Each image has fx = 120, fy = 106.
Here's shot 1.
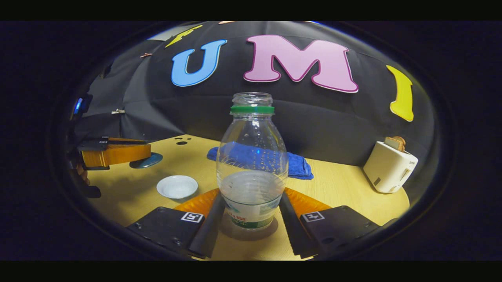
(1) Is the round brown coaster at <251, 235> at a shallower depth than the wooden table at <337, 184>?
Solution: yes
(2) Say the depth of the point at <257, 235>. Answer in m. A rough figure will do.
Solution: 0.14
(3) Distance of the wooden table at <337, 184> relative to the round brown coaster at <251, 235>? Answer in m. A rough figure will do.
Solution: 0.34
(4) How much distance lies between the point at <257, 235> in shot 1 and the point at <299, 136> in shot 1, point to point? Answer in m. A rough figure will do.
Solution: 0.41
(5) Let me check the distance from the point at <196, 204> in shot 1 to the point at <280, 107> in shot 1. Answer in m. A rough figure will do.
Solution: 0.41
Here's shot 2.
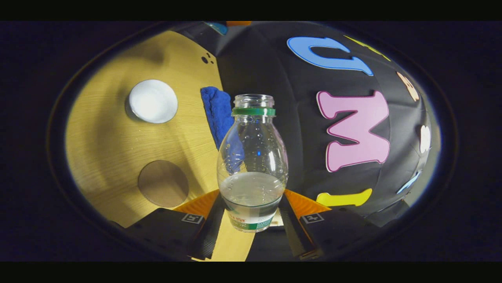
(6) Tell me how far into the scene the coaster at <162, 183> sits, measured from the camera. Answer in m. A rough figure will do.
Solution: 0.14
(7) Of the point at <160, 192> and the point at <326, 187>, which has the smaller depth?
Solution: point at <160, 192>
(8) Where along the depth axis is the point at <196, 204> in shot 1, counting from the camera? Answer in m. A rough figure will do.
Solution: 0.09
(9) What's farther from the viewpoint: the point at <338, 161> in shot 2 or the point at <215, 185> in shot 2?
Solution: point at <338, 161> in shot 2
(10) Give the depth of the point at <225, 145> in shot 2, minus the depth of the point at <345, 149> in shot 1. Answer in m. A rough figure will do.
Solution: -0.30
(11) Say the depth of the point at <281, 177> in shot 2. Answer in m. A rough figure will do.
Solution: 0.10
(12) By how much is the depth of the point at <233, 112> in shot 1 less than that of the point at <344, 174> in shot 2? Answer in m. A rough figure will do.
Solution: 0.30
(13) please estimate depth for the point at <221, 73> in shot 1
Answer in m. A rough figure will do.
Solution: 0.36
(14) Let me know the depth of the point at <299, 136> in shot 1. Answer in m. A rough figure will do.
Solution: 0.44
